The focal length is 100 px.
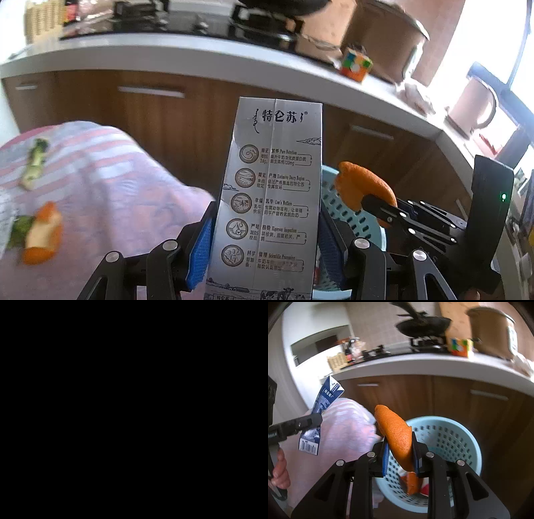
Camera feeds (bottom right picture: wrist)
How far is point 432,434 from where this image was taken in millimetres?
339

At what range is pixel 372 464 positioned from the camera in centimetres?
7.1

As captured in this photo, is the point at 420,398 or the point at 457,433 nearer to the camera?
the point at 457,433

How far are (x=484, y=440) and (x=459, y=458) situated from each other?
0.20m

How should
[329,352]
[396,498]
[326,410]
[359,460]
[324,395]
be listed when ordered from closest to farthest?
[359,460] < [324,395] < [396,498] < [326,410] < [329,352]

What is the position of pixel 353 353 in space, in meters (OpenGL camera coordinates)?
(-0.498, 0.602, -0.881)

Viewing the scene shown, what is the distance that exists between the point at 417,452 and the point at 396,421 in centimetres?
4.2

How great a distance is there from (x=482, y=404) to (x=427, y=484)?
1.076 feet

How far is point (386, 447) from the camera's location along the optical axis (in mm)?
93

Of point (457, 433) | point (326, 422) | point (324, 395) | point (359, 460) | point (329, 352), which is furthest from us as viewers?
point (329, 352)

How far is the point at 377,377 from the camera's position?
1.332ft

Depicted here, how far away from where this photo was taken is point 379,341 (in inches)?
33.64

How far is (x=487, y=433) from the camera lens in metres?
0.30

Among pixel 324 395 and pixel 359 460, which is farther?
pixel 324 395

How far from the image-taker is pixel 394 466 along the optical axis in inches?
11.96

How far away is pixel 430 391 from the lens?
337 millimetres

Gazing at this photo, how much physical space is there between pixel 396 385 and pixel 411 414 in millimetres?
149

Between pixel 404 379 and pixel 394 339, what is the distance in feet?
2.29

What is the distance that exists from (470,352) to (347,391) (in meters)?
0.69

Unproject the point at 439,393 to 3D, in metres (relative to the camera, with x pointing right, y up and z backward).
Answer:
(0.129, 0.057, -0.326)

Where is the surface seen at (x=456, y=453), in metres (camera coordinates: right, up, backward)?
(0.190, -0.144, -0.292)

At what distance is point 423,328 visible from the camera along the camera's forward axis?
0.34 meters
